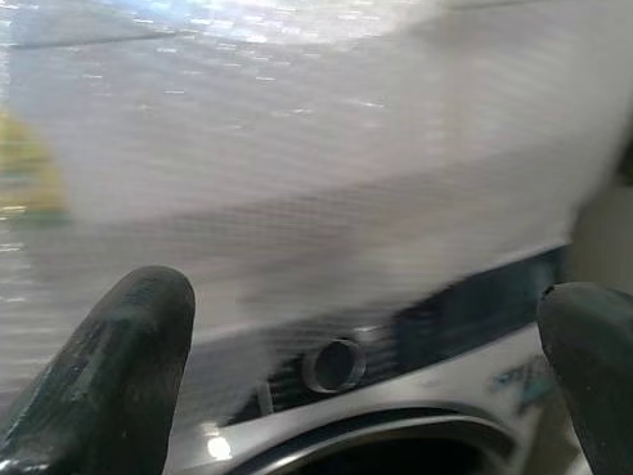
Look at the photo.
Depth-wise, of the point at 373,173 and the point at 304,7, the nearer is the point at 304,7.
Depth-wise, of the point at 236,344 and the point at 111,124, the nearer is the point at 111,124.
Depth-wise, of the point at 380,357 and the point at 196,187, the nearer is the point at 196,187.
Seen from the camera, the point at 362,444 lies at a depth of forty-six centimetres.
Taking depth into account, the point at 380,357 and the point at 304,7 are thirty centimetres apart.
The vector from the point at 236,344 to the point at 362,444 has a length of seventeen centimetres.
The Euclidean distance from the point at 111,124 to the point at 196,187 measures six centimetres.
